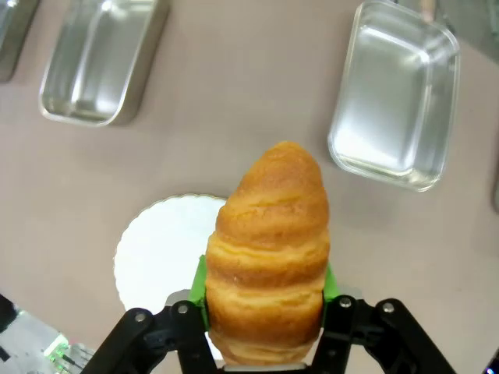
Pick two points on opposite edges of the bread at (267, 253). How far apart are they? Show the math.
Physical size ≈ 5.0 cm
Endpoints: (207, 253), (328, 253)
Size in the image = 328 - 207 = 121 px
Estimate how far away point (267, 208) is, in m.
0.104
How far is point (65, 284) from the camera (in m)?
0.351
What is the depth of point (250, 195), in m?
0.108
